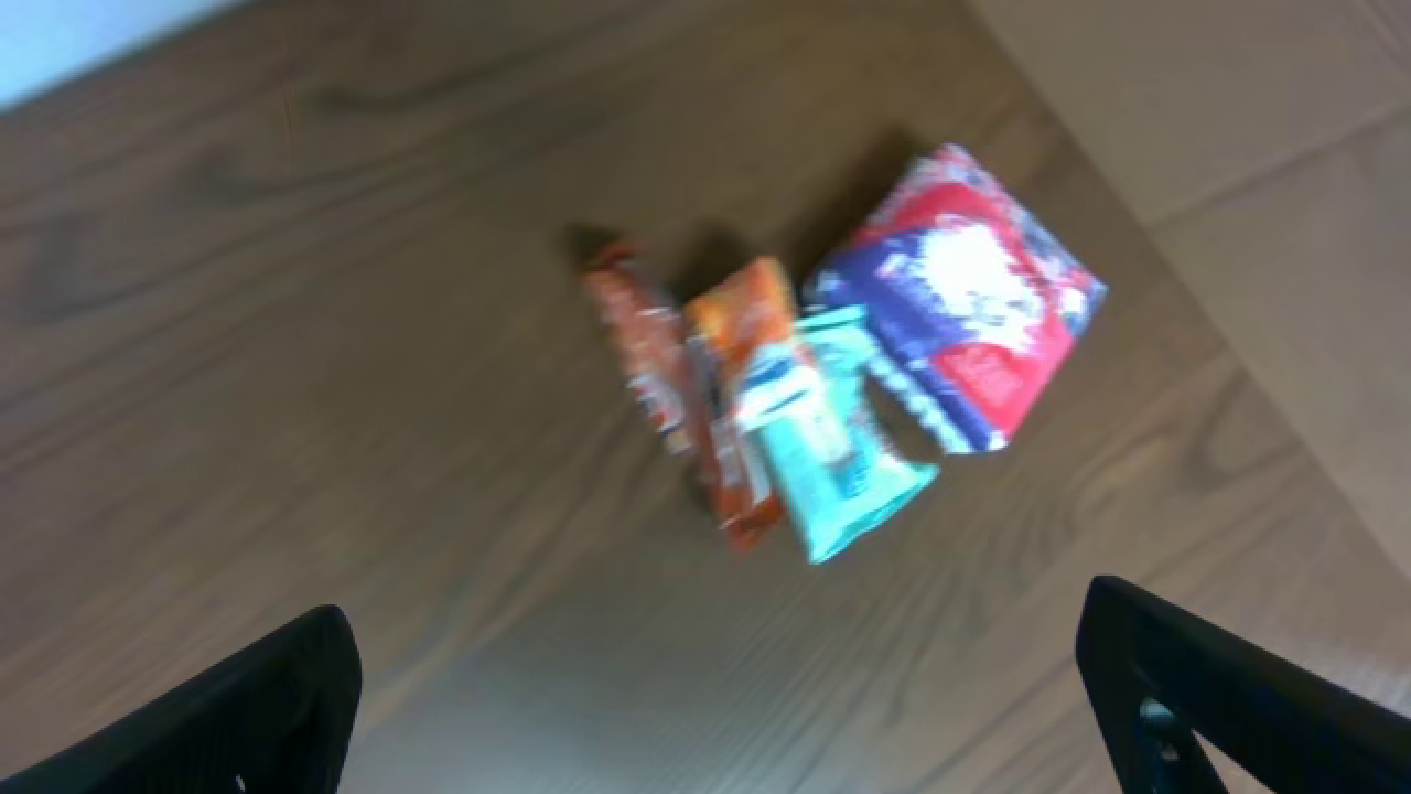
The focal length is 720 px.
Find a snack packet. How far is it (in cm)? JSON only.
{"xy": [664, 353], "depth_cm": 37.8}
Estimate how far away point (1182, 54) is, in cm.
47.2
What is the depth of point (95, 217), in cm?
35.0
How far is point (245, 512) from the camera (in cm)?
34.5
